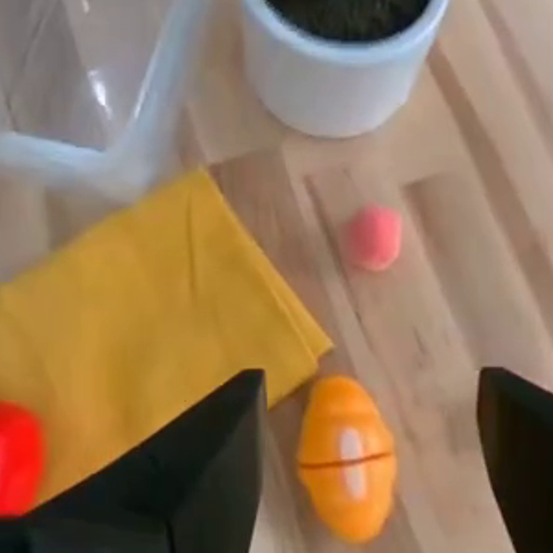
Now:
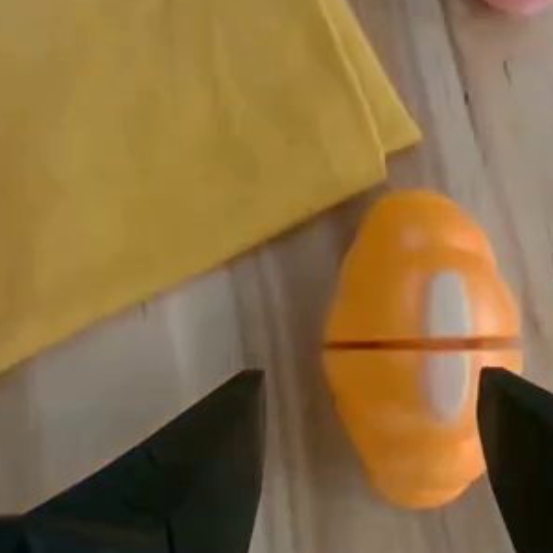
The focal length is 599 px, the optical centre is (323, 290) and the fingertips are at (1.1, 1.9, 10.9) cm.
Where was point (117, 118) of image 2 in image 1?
[175, 363]
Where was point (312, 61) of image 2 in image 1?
[270, 316]
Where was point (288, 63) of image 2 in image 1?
[258, 319]
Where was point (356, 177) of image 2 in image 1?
[302, 376]
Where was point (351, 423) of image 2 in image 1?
[317, 504]
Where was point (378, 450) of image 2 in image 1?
[331, 516]
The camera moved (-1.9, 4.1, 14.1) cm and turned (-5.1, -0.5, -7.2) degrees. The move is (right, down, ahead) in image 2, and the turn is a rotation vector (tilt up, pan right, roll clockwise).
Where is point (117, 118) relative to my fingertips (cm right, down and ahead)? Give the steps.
Same point in image 1: (175, 363)
Lens distortion: small
Corrected for the turn = (175, 363) rotated by (5.1, 0.5, 7.2) degrees = (177, 291)
Disparity in y = 291 − 118 = 173 px
Pixels from centre = 291 − 290 = 1 px
Depth = (focal length × move down − pixels from centre × move ahead) / disparity = (599 × 4.1 − 1 × 14.1) / 173 = (2455.9 − 14.1) / 173 = 2441.8 / 173 = 14.1 cm
Right of the camera = (x − centre x) × depth / focal length = (117 − 323) × 14.1 / 599 = -4.8 cm
Down from the camera = (y − centre y) × depth / focal length = (118 − 290) × 14.1 / 599 = -4.0 cm
From the fingertips = (right, down, depth) − fingertips = (-4.8, -4.0, 14.1) − (1.1, 1.9, 10.9) = (-5.9, -5.9, 3.2) cm
Between the fingers? no
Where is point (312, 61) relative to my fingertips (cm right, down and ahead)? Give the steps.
Same point in image 1: (270, 316)
Lens distortion: small
Corrected for the turn = (270, 316) rotated by (5.1, 0.5, 7.2) degrees = (276, 256)
Disparity in y = 256 − 61 = 195 px
Pixels from centre = 256 − 290 = -34 px
Depth = (focal length × move down − pixels from centre × move ahead) / disparity = (599 × 4.1 − (-34) × 14.1) / 195 = (2455.9 − (-479.4)) / 195 = 2935.3 / 195 = 15.1 cm
Right of the camera = (x − centre x) × depth / focal length = (312 − 323) × 15.1 / 599 = -0.3 cm
Down from the camera = (y − centre y) × depth / focal length = (61 − 290) × 15.1 / 599 = -5.8 cm
From the fingertips = (right, down, depth) − fingertips = (-0.3, -5.8, 15.1) − (1.1, 1.9, 10.9) = (-1.4, -7.7, 4.2) cm
Between the fingers? no
